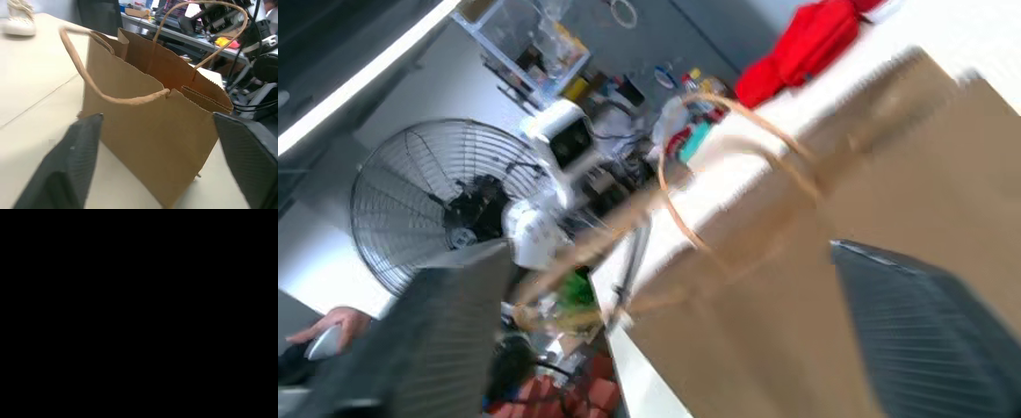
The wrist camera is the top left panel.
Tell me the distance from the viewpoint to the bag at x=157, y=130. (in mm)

Approximately 197 millimeters.

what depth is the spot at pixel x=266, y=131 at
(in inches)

Approximately 2.7 inches.

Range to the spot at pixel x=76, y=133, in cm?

Approximately 7.1 centimeters.

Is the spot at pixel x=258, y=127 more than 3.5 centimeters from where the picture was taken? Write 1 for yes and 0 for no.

1

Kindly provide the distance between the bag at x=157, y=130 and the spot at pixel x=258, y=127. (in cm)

Approximately 13.1 centimeters.

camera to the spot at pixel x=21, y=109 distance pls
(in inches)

Approximately 12.0 inches.

